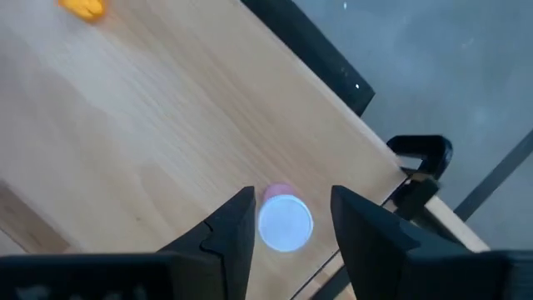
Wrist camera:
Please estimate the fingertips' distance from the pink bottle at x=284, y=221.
approx. 2.5 cm

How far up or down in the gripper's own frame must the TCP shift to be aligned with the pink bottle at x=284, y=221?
down 2.1 cm

